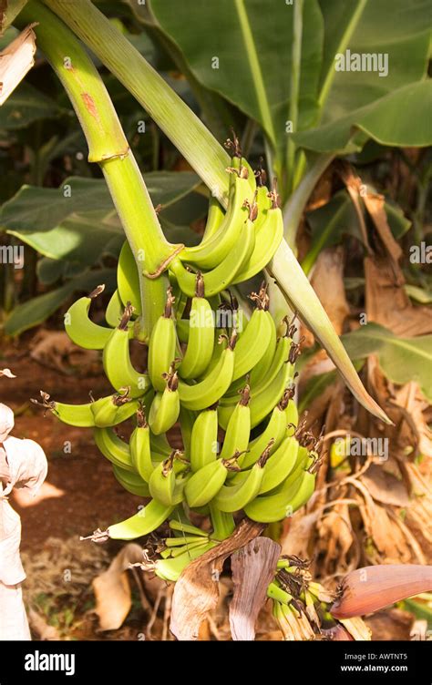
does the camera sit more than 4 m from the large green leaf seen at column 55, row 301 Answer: nope
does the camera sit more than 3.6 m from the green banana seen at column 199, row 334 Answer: nope
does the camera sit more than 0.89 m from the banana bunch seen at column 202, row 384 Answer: yep
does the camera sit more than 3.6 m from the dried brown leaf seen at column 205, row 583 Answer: nope
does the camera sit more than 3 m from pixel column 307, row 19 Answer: nope
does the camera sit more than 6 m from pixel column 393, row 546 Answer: nope
